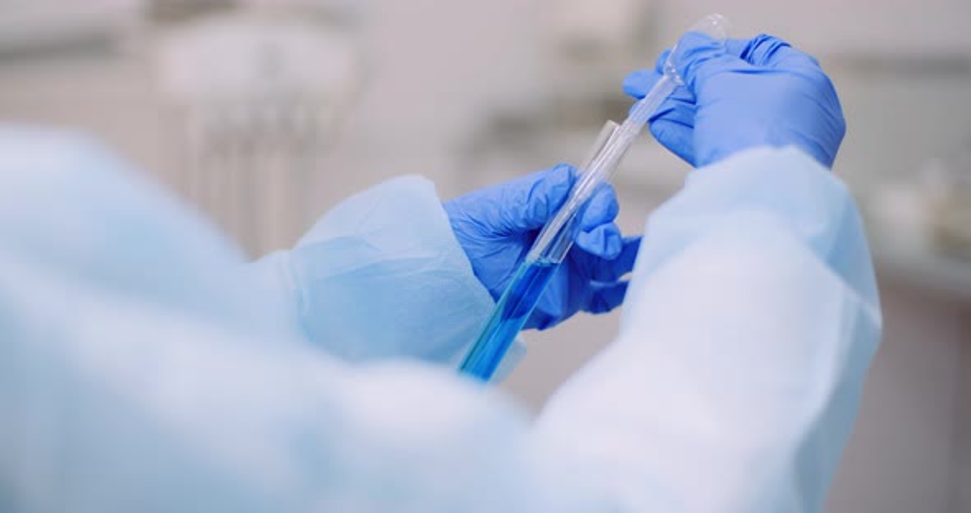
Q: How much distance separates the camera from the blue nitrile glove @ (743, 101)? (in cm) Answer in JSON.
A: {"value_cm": 69.0}
